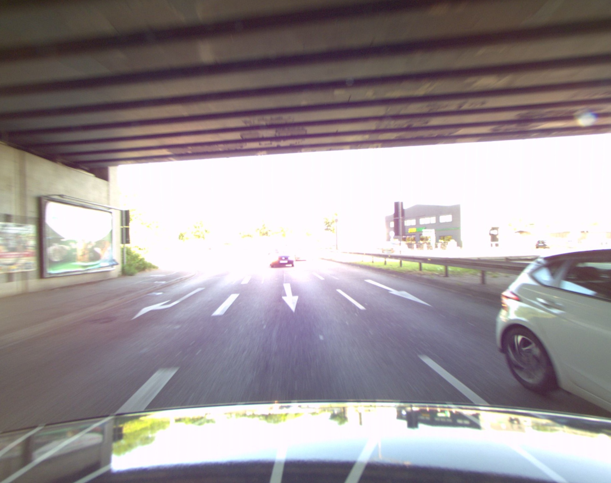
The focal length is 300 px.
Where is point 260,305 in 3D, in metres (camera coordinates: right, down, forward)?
(-1.26, 1.78, 8.28)

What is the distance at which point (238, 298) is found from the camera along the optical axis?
9445mm

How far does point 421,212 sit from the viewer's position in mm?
55753

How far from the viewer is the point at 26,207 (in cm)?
930

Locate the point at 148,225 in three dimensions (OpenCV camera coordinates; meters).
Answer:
(-30.14, -2.99, 57.32)

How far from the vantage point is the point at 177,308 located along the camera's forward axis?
8.34 meters

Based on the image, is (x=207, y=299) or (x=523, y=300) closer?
(x=523, y=300)

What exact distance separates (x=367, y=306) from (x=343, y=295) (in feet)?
5.70

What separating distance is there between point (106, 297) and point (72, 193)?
488 cm

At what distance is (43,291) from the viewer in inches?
385

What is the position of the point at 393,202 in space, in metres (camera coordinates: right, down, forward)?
(4.66, -2.02, 16.15)

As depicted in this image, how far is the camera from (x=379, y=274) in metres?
14.8

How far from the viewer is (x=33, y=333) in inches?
220

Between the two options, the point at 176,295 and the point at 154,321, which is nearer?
the point at 154,321

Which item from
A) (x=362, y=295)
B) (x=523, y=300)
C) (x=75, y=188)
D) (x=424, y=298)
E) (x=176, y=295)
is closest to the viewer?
(x=523, y=300)

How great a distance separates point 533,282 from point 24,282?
1266 centimetres

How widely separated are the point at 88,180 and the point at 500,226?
184 feet

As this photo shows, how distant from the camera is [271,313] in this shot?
725 centimetres

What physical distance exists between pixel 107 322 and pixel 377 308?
21.1 ft

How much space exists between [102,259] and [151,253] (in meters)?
42.9

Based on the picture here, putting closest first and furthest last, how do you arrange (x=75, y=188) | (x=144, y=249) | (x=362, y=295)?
1. (x=362, y=295)
2. (x=75, y=188)
3. (x=144, y=249)

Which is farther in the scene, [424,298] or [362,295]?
[362,295]

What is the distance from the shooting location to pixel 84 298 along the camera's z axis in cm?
914
